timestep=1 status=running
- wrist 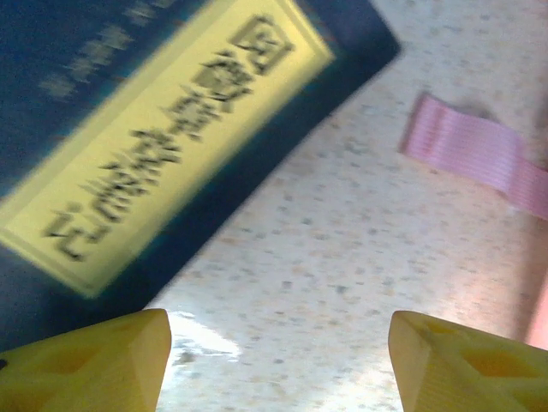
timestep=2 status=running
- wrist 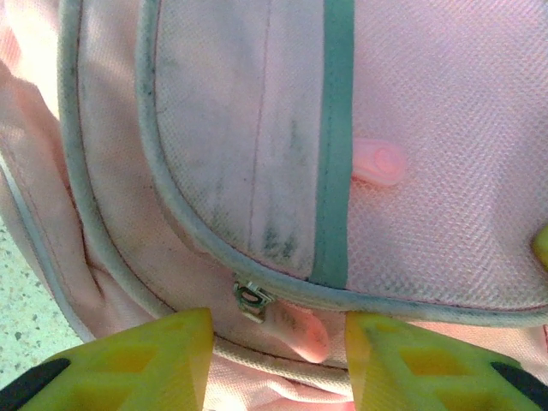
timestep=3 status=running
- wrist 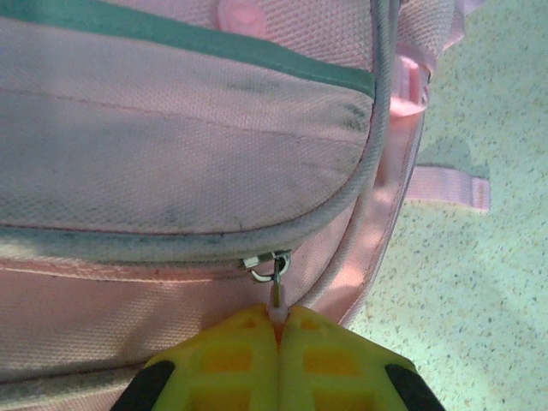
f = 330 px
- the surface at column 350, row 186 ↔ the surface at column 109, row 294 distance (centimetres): 7
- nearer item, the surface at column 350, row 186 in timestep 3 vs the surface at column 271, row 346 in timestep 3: surface at column 271, row 346 in timestep 3
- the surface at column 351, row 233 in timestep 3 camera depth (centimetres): 11
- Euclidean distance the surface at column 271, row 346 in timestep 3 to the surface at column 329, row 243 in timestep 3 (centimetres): 4
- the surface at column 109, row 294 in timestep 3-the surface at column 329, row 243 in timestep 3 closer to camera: surface at column 109, row 294 in timestep 3
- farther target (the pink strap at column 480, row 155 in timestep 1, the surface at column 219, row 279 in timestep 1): pink strap at column 480, row 155 in timestep 1
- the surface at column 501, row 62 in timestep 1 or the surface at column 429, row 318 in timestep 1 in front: surface at column 429, row 318 in timestep 1
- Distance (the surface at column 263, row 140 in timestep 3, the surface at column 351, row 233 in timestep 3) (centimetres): 4
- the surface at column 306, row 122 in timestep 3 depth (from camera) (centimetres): 9
